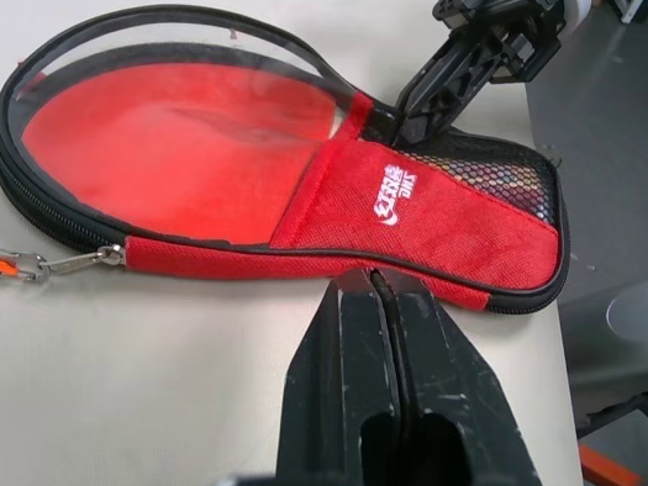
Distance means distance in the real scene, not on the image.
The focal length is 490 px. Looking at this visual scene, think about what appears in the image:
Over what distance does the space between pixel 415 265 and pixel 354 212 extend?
3.6 centimetres

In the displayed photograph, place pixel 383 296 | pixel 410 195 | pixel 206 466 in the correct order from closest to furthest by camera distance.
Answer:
pixel 383 296
pixel 206 466
pixel 410 195

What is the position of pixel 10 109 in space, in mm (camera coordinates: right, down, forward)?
(-126, -54, 195)

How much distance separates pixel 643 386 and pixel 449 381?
15.92 inches

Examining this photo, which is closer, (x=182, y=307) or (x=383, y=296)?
(x=383, y=296)

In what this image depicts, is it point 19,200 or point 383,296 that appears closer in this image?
point 383,296

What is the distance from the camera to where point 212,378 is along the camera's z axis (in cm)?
16.5

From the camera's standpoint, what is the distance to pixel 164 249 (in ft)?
0.563

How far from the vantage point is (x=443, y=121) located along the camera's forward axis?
0.244 m

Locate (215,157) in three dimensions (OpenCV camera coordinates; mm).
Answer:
(-48, -38, 218)

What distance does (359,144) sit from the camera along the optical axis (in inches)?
9.18

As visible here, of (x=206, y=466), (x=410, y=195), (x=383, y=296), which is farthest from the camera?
(x=410, y=195)

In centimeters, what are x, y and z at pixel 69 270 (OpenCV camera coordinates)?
(-9.3, 1.0, 17.7)

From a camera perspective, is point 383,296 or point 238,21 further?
point 238,21

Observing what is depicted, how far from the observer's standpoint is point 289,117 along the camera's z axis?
0.818 ft

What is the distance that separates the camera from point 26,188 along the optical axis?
0.175m

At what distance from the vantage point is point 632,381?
375mm

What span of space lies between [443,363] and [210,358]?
0.393 feet

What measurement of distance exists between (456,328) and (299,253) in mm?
116

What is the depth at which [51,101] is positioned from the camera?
0.210 m

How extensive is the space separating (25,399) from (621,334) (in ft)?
1.284

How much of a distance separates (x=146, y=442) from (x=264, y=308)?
60 millimetres

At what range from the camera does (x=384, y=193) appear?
0.216 metres
